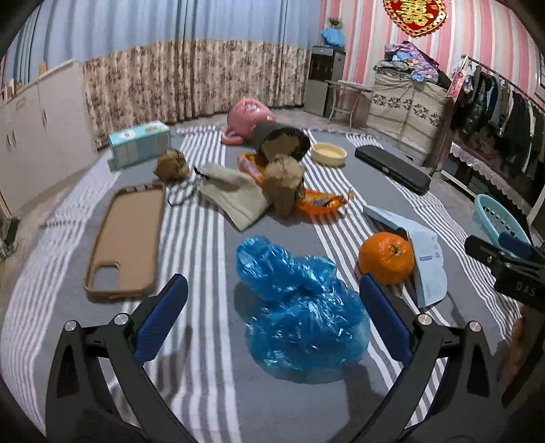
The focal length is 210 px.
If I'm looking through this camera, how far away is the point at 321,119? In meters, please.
The point at 321,119 has a depth from the camera of 2.485 meters.
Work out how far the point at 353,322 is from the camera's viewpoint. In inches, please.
The distance between the lens and the point at 353,322 is 4.0 inches.
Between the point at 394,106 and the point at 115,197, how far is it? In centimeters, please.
The straight-line distance between the point at 115,197 and the point at 394,106 is 230.3 centimeters.
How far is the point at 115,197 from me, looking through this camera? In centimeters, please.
The point at 115,197 appears at a camera distance of 21.0 centimeters.
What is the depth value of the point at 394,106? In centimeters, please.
The camera sees the point at 394,106 at a depth of 164.5 centimeters.
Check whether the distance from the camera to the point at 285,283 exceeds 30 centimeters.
No
